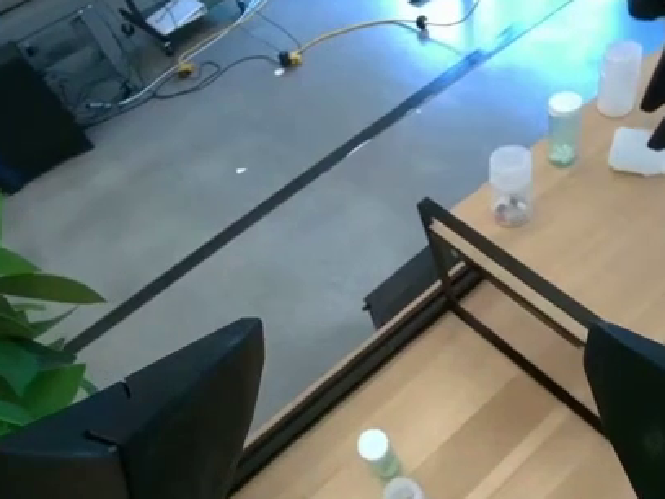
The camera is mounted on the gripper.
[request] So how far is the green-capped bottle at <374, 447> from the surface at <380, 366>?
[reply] 0.12 m
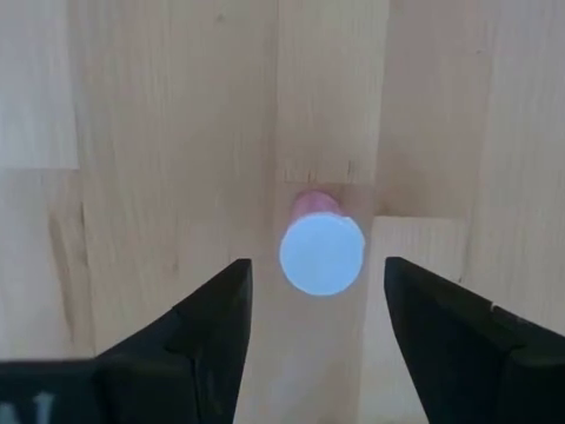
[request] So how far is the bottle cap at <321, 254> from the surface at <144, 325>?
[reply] 0.13 m
